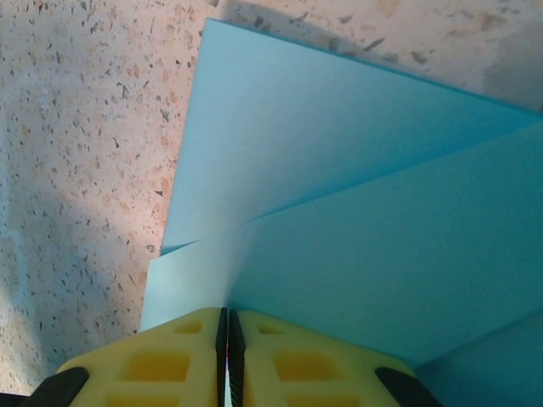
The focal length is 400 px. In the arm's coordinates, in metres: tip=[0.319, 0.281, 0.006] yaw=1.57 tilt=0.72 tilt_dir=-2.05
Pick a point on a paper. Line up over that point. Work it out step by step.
Paper: at (354, 217)
Going straight down, the gripper lands at: (234, 324)
Offset right in the picture ≈ 0.029 m
Offset up in the picture ≈ 0.031 m
Picture right, in the arm's axes = (cos(yaw), sin(yaw)) = (cos(1.57), sin(1.57)) = (0.001, 1.000)
Picture up, in the arm's axes = (-sin(yaw), cos(yaw)) = (-1.000, 0.001)
Move = offset right × picture right + offset up × picture up = 0.029 × (0.001, 1.000) + 0.031 × (-1.000, 0.001) = (-0.031, 0.029) m
Goal = tip + move = (0.319, 0.281) + (-0.031, 0.029) = (0.288, 0.310) m
Distance to move = √((-0.031)² + 0.029²) = 0.042 m
Lined up before moving (within 0.02 m)? 0.042 ≥ 0.02, so no
